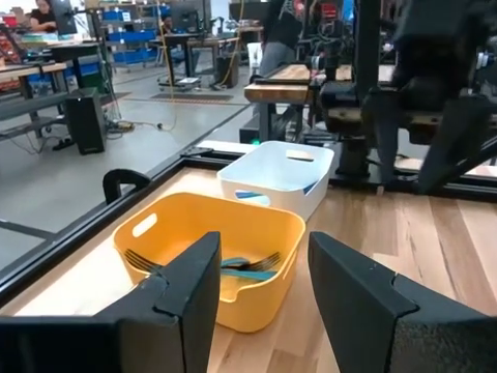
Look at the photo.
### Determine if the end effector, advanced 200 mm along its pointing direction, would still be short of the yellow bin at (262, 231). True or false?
True

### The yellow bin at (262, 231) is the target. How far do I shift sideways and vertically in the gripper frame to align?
Right 20 mm; down 144 mm

